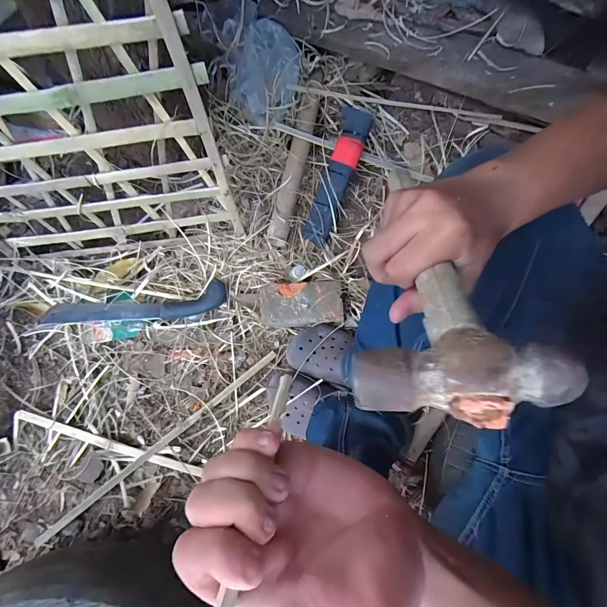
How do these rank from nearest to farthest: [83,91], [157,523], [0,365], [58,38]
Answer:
[58,38], [83,91], [157,523], [0,365]

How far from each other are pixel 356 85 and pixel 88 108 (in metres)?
0.640

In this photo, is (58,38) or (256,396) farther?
(256,396)

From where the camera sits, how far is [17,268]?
0.705 meters

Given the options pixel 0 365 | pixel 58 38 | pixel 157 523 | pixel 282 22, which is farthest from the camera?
pixel 282 22

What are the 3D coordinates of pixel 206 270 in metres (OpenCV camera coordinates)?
(-0.216, -0.073, 0.727)

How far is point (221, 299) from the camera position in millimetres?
695

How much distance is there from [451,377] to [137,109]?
69.8 centimetres

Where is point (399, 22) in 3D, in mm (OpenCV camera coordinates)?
(218, -641, 747)

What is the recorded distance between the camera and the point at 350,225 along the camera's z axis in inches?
30.35

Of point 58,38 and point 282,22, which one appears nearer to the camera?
point 58,38

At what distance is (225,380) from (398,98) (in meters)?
0.806

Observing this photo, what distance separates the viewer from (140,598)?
0.425 metres

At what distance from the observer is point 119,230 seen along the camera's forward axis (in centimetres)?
68.1

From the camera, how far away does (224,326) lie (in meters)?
0.704

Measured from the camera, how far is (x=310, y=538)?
0.536 feet

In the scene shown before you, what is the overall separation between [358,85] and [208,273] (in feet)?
2.039

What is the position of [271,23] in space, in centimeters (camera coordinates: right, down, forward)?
(-7.7, -66.9, 78.2)

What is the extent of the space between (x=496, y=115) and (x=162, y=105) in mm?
734

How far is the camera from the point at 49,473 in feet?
2.088

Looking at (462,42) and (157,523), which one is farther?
(462,42)

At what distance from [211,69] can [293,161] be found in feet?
1.049

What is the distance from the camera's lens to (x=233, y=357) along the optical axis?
0.692 metres
